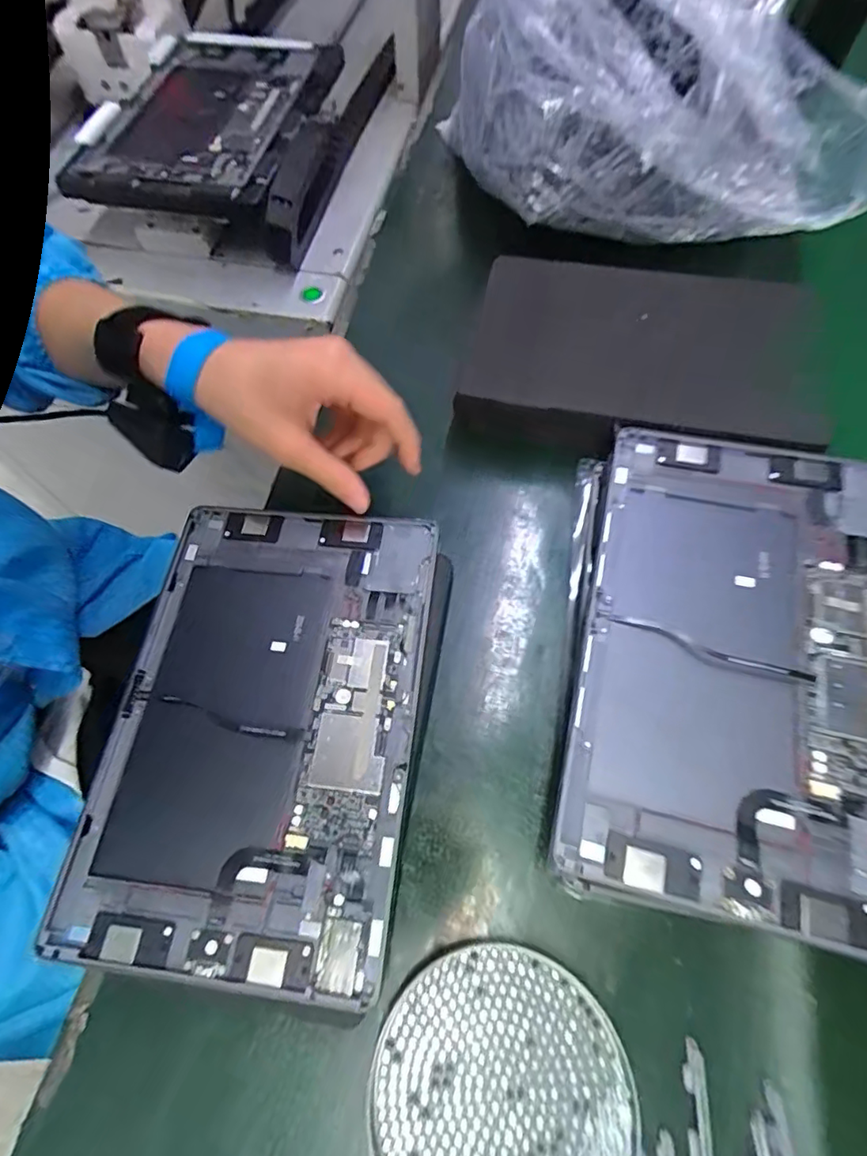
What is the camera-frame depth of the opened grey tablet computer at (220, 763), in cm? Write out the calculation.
Edge pixels: (290, 514), (204, 986)
True size across the view ≈ 27.1 cm
Size in pixels = √((290 − 204)² + (986 − 514)²) = 480 px
Focal length ≈ 560 px
Distance = focal length × true size / size in pixels = 560 × 27.1 / 480 = 31.6 cm
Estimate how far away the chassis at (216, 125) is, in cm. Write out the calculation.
Edge pixels: (57, 185), (343, 54)
True size across the view ≈ 31.0 cm
Size in pixels = √((343 − 57)² + (185 − 54)²) = 315 px
Distance = focal length × true size / size in pixels = 560 × 31.0 / 315 = 55.1 cm
